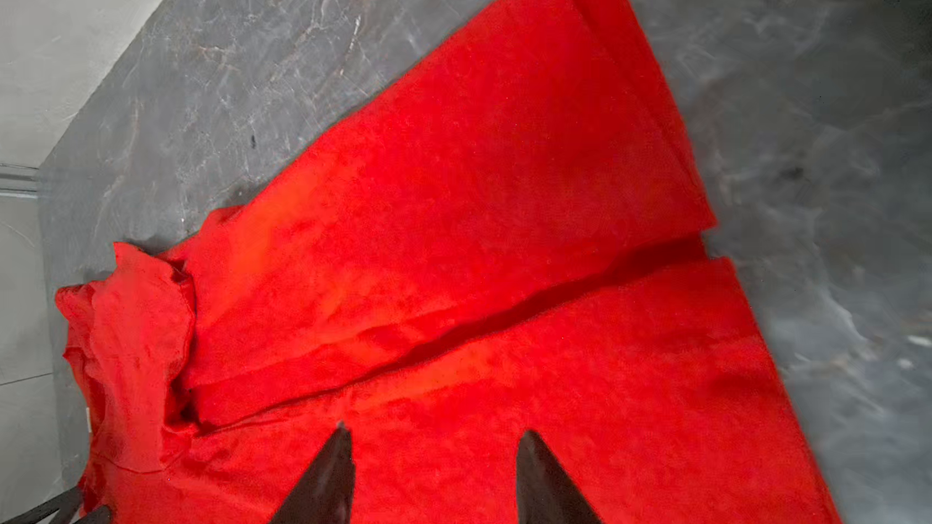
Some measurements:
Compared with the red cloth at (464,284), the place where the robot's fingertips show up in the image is lower.
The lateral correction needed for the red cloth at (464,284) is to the right.
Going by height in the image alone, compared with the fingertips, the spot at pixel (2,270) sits higher.
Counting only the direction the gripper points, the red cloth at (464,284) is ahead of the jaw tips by 0.086 m.
